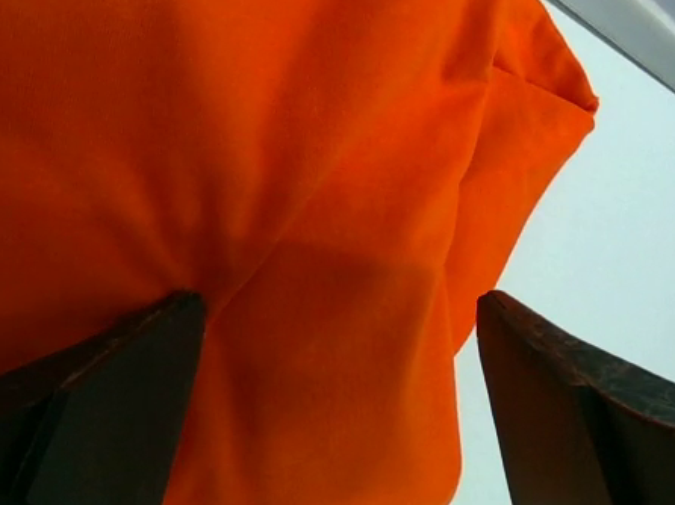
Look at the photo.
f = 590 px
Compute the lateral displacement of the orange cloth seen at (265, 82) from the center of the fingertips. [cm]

Left 1.5 centimetres

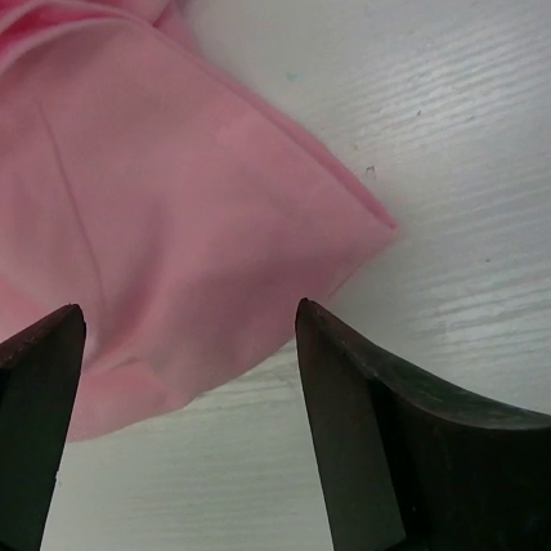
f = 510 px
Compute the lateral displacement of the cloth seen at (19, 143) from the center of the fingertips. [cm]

Left 6.0 centimetres

